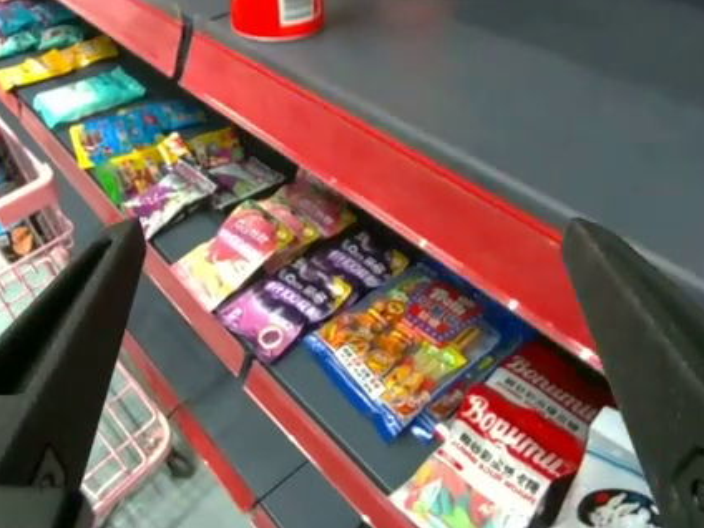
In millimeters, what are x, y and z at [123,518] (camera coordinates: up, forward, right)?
(-490, 1027, -439)

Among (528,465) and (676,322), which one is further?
(528,465)

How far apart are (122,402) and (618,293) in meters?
1.210

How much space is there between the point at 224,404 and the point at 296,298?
1.532 feet

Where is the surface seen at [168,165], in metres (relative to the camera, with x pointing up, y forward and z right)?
(0.175, 0.950, -0.326)

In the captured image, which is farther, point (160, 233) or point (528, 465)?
point (160, 233)

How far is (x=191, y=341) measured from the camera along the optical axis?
1.187 meters

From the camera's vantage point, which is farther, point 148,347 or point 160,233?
point 148,347

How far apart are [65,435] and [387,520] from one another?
54.3 centimetres

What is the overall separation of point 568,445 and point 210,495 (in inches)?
29.32

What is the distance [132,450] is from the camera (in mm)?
1071

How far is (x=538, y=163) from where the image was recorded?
0.261m

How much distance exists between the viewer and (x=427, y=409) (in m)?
0.616

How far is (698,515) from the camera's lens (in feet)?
0.280

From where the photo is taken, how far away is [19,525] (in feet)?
0.195

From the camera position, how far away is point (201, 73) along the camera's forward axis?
1.157 feet

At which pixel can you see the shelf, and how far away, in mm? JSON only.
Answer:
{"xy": [528, 107], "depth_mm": 302}

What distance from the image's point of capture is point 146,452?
102.5 cm
